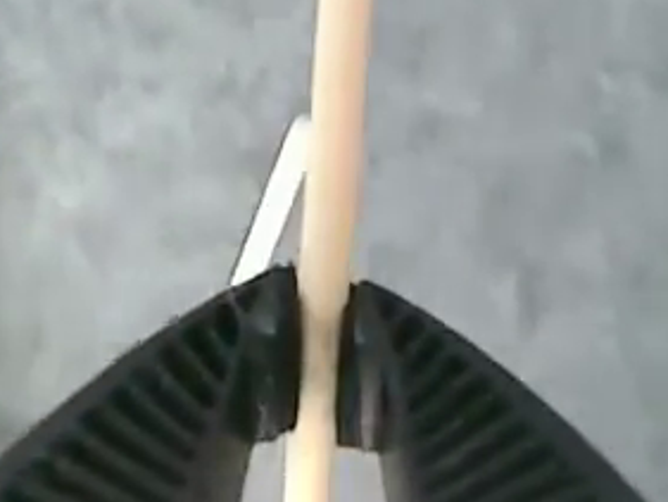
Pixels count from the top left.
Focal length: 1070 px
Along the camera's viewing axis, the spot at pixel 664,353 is 20.8cm out.
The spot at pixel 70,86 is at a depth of 22.2cm.
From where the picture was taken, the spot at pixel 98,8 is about 21.5cm away.
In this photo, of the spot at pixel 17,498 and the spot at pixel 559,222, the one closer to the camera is the spot at pixel 17,498.
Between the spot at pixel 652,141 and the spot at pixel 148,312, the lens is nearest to the spot at pixel 652,141.
